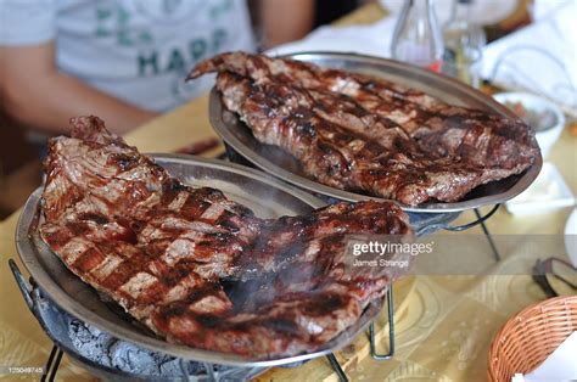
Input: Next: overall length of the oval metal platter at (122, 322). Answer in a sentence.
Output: The span of the oval metal platter at (122, 322) along its longest direction is 36.0 cm.
